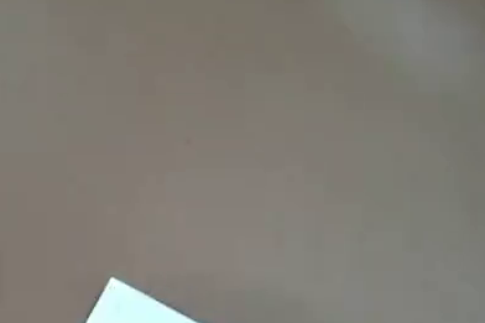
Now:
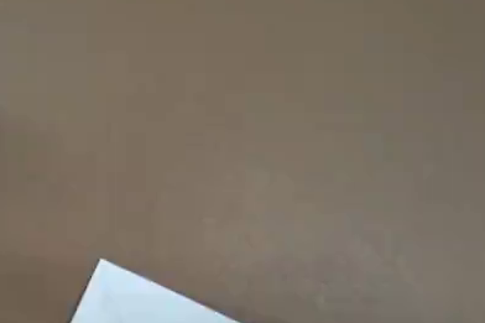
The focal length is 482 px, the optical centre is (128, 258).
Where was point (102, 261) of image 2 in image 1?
[112, 280]
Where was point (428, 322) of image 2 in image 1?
[260, 317]
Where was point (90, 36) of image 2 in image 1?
[112, 180]
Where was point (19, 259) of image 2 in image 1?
[72, 277]
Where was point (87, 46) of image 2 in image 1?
[110, 184]
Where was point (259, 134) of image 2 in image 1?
[185, 227]
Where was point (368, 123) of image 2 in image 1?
[235, 224]
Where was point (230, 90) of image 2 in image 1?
[173, 207]
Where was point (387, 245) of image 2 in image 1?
[242, 280]
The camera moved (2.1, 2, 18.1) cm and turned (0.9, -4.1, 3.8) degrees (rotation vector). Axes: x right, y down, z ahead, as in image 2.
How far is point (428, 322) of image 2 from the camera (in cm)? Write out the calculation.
In image 1: (260, 317)
Lens distortion: small
Without the rotation = (260, 317) rotated by (-0.9, 4.1, -3.8) degrees = (302, 316)
Shift in x = 302 - 428 = -126 px
Pixels from centre = 302 - 128 = 174 px
Depth = (focal length × move right - pixels from centre × move ahead) / shift = (482 × 2.1 - 174 × 18.1) / (-126) = (1012.2 - 3149.4) / (-126) = -2137.2 / (-126) = 17.0 cm
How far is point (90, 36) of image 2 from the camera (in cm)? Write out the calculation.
In image 1: (112, 180)
Lens distortion: small
Without the rotation = (112, 180) rotated by (-0.9, 4.1, -3.8) degrees = (142, 188)
Shift in y = 188 - 36 = 152 px
Pixels from centre = 188 - 258 = -70 px
Depth = (focal length × move down - pixels from centre × move ahead) / shift = (482 × 2 - (-70) × 18.1) / 152 = (964 - (-1267)) / 152 = 2231 / 152 = 14.7 cm
